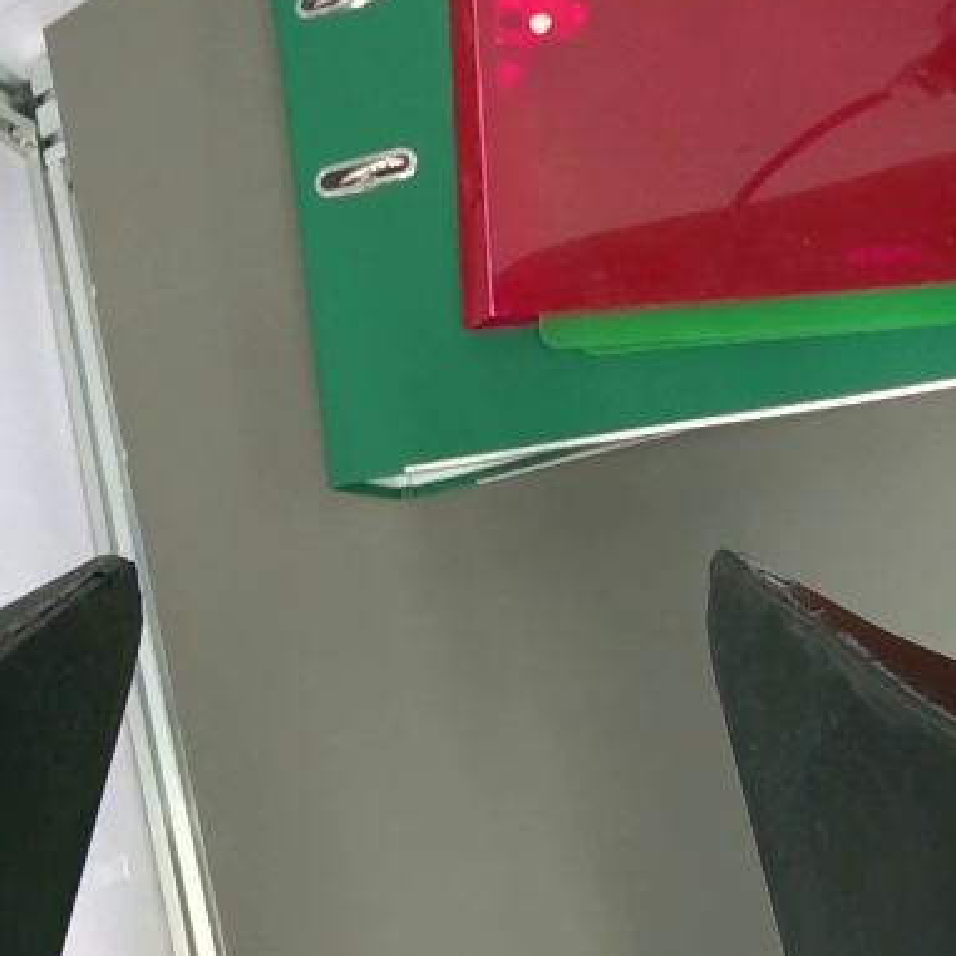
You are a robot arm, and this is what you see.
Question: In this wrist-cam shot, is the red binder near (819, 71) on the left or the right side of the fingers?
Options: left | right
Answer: right

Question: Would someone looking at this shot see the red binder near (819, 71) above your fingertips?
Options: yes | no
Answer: yes

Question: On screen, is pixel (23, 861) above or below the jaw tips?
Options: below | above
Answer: below

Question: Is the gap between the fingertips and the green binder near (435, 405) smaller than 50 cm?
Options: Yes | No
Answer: Yes

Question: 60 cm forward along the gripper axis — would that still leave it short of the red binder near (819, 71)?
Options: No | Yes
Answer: No

